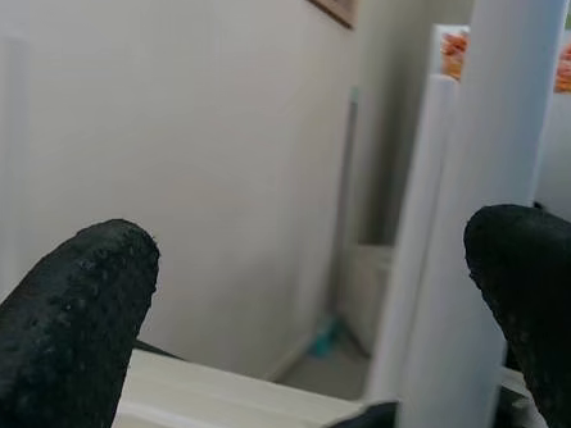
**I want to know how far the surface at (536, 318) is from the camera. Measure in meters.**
around 0.082 m

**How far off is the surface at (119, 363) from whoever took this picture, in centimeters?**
around 7.7 cm

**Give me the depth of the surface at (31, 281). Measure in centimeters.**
around 7.2 cm

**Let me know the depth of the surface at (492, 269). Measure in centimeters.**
around 9.2 cm

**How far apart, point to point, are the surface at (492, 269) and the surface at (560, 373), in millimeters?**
around 20 mm

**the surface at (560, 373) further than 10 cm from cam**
no

